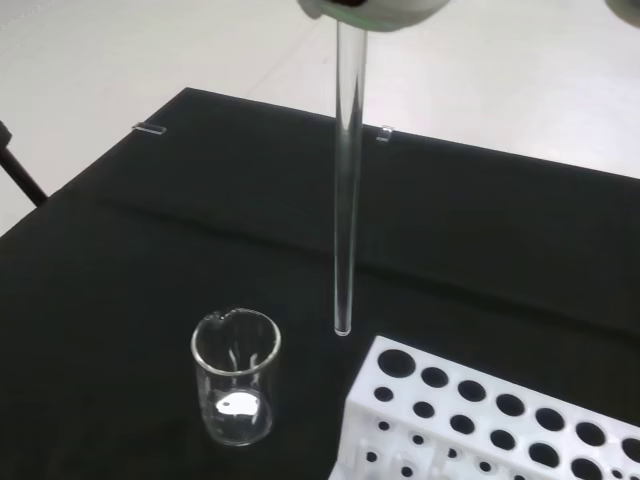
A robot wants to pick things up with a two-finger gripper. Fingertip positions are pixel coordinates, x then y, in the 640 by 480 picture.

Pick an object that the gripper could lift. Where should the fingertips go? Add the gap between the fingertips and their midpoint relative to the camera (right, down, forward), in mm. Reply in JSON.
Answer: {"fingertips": [[180, 368], [293, 358]], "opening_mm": 89, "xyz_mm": [-68, 98, 488]}

